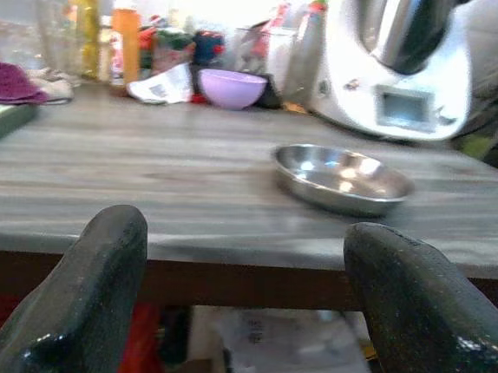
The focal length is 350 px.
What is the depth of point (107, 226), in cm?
8.4
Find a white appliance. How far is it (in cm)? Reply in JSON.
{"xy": [373, 88], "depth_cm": 67.9}
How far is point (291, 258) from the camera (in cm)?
28.3
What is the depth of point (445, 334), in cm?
6.0
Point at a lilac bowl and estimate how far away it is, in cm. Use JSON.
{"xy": [244, 87], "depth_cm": 69.4}
